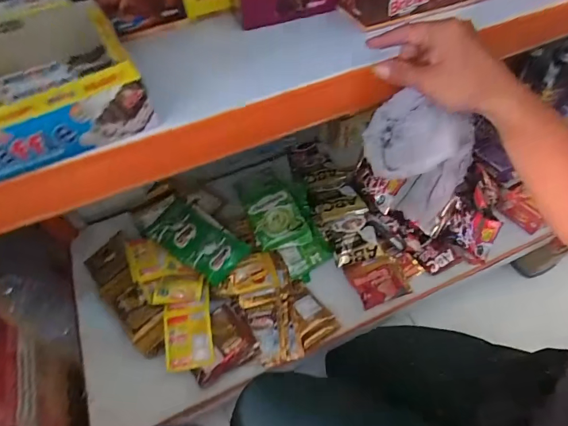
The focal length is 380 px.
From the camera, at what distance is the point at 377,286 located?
2.155ft

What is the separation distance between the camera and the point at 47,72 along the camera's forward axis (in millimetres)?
402

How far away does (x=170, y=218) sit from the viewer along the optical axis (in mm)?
718

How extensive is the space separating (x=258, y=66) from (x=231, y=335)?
419mm

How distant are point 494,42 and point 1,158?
0.522 meters

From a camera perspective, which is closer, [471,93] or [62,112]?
[62,112]

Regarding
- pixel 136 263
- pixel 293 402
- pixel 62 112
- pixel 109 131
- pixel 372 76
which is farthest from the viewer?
pixel 136 263

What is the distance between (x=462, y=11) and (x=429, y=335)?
0.461 meters

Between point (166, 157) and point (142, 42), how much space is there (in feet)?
0.813

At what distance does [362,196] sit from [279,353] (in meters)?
0.347

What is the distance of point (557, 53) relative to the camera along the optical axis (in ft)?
2.303

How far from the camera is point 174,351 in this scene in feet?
1.895

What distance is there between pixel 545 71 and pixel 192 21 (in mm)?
651

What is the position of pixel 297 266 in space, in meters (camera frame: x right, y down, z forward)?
(0.025, 0.098, 0.693)

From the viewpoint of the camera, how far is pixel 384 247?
719 mm

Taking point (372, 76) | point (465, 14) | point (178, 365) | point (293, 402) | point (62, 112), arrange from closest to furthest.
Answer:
point (62, 112), point (372, 76), point (293, 402), point (465, 14), point (178, 365)

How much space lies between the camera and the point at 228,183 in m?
0.811

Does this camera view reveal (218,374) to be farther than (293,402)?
Yes

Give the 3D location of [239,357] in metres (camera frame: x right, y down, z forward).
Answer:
(-0.067, 0.219, 0.576)

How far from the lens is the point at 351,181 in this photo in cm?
77.7

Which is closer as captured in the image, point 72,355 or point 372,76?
point 372,76

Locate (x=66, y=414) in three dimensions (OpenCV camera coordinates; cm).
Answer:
(-30.7, 28.4, 53.2)

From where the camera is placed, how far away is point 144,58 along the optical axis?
539mm
